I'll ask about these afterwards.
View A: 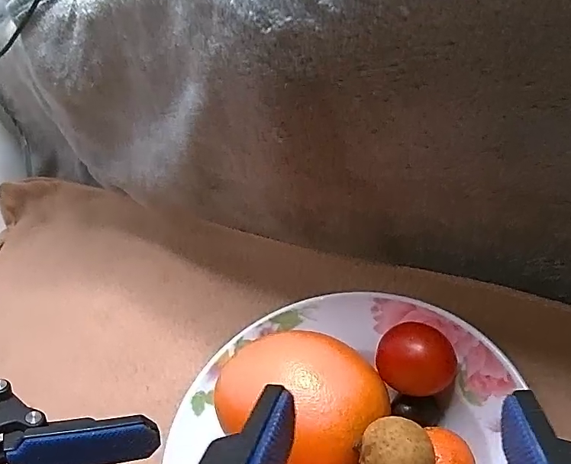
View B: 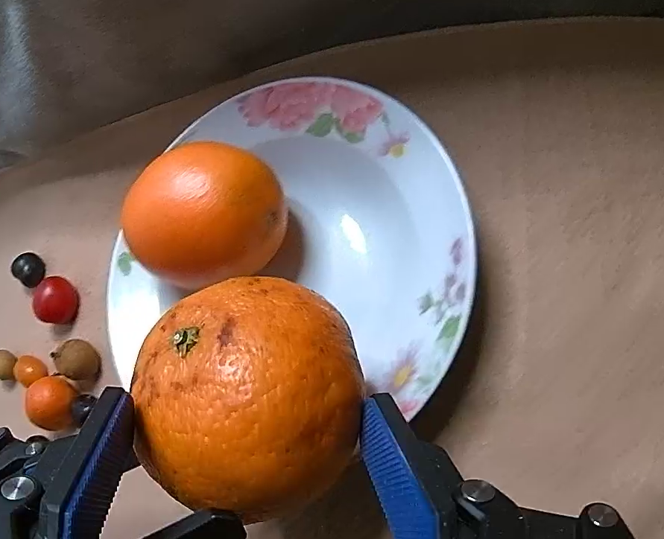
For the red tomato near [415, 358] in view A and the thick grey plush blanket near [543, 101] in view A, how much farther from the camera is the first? 2.4 inches
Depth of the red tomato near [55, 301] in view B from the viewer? 10.2 inches
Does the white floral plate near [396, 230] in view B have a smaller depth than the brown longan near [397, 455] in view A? no
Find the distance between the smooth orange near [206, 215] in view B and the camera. 6.7 inches
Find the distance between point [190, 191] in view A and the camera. 10.1 inches
